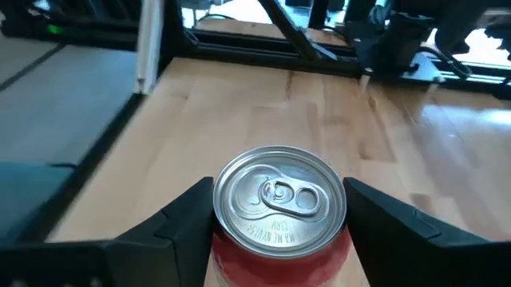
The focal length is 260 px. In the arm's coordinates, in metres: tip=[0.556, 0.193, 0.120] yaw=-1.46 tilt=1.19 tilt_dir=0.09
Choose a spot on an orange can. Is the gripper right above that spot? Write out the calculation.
Orange can: at (279, 209)
Where the gripper would land: (284, 188)
Error right in the image: about -0.004 m
Error up in the image: about -0.015 m
Image right, in the arm's axes = (cos(yaw), sin(yaw)) = (cos(-1.46), sin(-1.46)) = (0.111, -0.994)
Image up, in the arm's axes = (-sin(yaw), cos(yaw)) = (0.994, 0.111)
Move = error right * image right + error up * image up = -0.004 * (0.111, -0.994) + (-0.015) * (0.994, 0.111) = (-0.015, 0.002) m
Target = tip + move = (0.556, 0.193) + (-0.015, 0.002) = (0.541, 0.195) m
Distance to move = sqrt((-0.015)^2 + 0.002^2) = 0.015 m
Lined up (within 0.02 m)? 0.015 < 0.02, so yes
